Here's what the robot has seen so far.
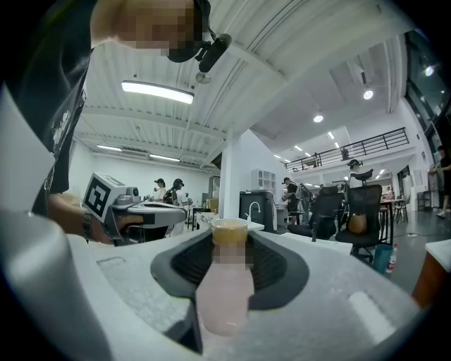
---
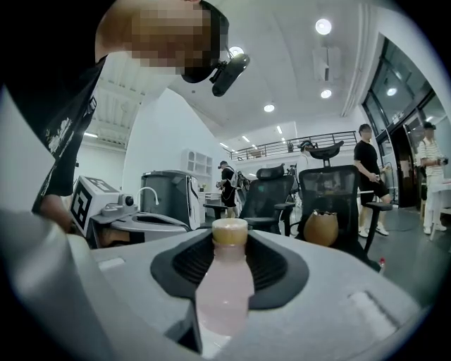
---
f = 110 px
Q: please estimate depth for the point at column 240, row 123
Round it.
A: about 22 feet
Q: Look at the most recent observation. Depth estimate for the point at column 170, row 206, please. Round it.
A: about 4 feet
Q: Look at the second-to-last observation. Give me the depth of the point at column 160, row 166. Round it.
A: about 15 feet
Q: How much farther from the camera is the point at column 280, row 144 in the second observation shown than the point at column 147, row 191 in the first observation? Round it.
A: 5 feet
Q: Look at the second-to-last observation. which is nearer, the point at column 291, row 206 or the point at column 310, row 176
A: the point at column 291, row 206
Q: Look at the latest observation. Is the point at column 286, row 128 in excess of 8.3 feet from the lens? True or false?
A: true
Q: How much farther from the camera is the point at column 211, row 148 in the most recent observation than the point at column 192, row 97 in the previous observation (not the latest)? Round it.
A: 8 feet
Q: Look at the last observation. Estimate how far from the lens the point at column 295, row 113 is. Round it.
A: about 16 feet
